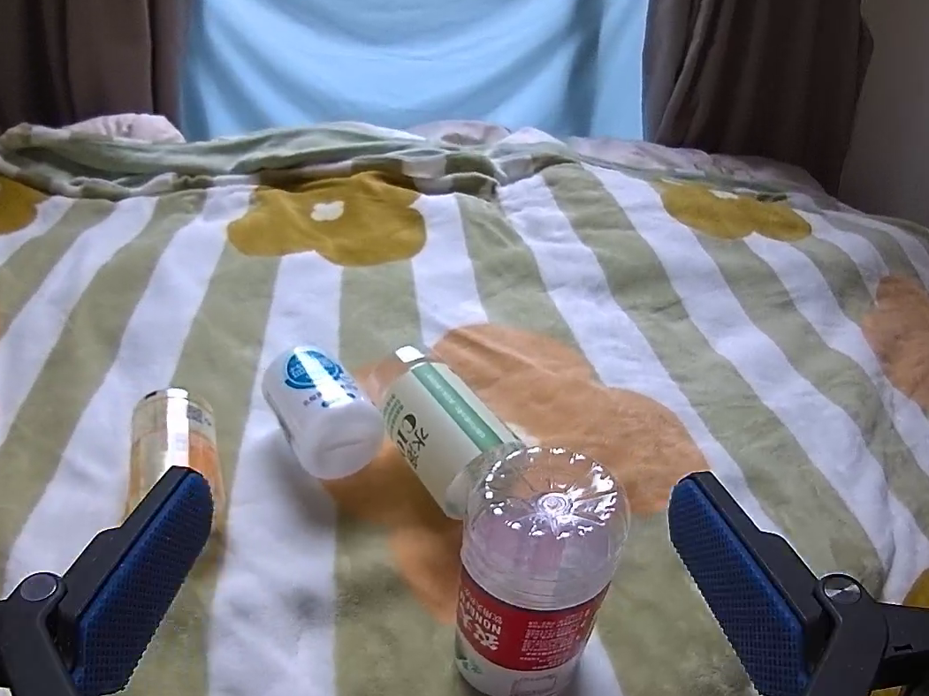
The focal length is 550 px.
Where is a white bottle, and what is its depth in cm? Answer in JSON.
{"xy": [332, 426], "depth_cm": 31.4}
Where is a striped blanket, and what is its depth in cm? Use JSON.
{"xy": [666, 314], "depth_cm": 52.3}
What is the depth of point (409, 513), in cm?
31.5
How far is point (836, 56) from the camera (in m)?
0.96
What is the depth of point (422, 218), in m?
0.66
